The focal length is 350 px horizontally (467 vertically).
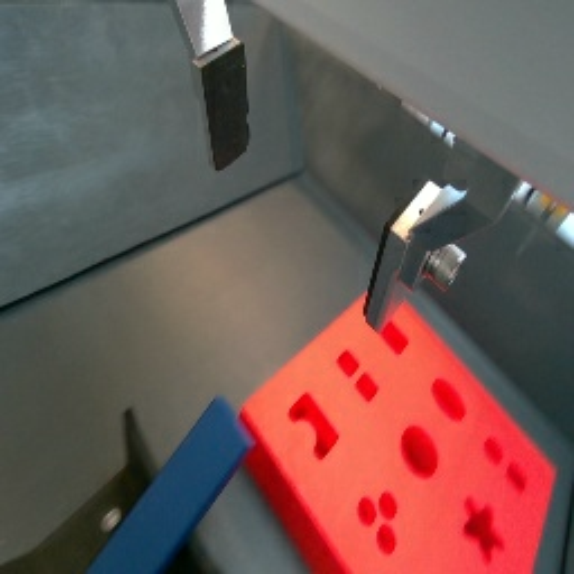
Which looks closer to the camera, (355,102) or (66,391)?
(66,391)

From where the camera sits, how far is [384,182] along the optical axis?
52.9cm

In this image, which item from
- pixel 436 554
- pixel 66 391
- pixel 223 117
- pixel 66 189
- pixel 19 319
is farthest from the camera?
pixel 66 189

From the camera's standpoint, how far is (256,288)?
43.6 cm

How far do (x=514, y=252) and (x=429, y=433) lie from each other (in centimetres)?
24.0

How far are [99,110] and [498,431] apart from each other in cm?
49.8

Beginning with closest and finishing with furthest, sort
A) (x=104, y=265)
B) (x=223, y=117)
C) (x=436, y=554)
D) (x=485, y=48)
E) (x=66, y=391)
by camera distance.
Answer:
(x=485, y=48) < (x=223, y=117) < (x=436, y=554) < (x=66, y=391) < (x=104, y=265)

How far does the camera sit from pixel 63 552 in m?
0.244

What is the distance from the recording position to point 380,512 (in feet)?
0.913

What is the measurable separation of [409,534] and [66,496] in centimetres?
26.9

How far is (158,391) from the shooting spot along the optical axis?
1.089 feet

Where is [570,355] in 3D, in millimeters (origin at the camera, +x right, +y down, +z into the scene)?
(359, 64, 429)

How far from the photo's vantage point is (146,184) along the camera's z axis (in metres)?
0.417

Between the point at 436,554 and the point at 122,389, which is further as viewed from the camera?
the point at 122,389

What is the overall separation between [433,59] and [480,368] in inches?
18.97

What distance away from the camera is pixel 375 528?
270 millimetres

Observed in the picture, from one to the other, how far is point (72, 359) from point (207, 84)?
27.1cm

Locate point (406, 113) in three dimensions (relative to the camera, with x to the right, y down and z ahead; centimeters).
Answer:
(18.0, -18.5, 49.5)

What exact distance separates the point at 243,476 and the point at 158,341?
0.133m

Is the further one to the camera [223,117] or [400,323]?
[400,323]

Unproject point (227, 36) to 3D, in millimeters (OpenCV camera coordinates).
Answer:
(-22, -76, 141)

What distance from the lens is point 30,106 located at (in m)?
0.342

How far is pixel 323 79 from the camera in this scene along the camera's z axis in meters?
0.557
